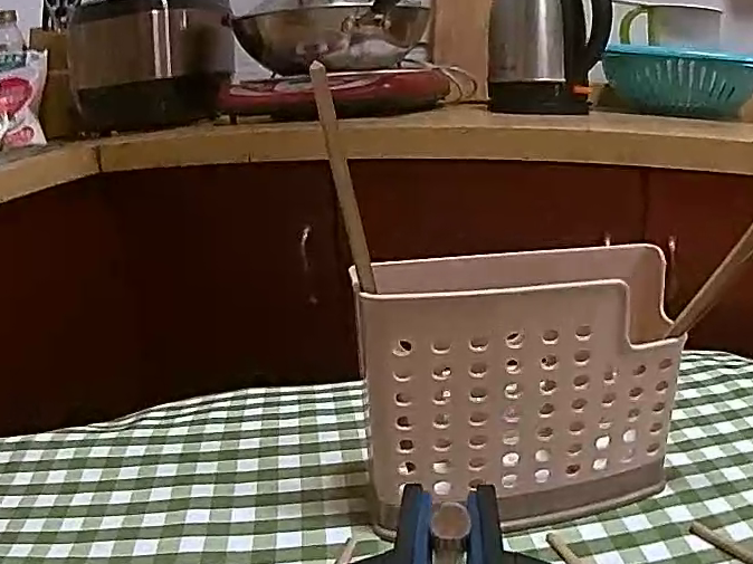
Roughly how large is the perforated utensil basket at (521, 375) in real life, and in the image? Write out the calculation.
Actual size ~ 15.7 cm
Edges: (514, 252), (535, 523)
Size in the image = sqrt((535 - 514)**2 + (523 - 252)**2) = 272 px
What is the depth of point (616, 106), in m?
1.104
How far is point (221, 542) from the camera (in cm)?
37.2
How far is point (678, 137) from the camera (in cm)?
68.9
